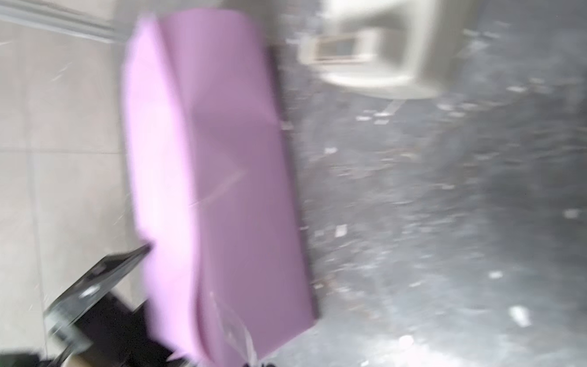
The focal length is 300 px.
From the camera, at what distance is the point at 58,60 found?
668mm

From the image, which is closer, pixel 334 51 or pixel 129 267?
pixel 334 51

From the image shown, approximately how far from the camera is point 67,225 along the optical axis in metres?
0.648

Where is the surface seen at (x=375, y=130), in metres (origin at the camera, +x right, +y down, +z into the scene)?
(0.041, -0.025, 0.161)

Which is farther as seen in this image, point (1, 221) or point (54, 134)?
point (54, 134)

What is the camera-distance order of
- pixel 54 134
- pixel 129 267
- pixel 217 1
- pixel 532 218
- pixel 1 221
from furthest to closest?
pixel 54 134 → pixel 1 221 → pixel 217 1 → pixel 129 267 → pixel 532 218

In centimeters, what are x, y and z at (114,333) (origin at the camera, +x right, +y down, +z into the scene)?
(-15.3, 12.0, 22.8)

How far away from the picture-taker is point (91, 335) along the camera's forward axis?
0.216m

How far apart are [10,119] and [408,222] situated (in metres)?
0.822

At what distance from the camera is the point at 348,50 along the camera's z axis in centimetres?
12.1

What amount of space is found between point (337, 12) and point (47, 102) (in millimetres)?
783

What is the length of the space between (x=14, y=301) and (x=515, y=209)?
0.859 m

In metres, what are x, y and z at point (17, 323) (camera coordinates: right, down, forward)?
(-0.609, 0.288, 0.570)

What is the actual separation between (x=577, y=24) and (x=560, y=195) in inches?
1.99

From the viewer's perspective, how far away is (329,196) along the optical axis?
186mm

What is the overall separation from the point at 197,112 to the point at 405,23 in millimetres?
107

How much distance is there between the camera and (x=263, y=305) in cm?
17.0

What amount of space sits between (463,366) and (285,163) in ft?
0.454

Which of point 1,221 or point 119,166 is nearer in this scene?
point 1,221

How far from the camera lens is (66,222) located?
64.6 centimetres

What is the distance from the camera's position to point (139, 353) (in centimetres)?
23.5

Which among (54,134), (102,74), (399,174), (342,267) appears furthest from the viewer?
(102,74)

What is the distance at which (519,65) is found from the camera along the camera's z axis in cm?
11.8
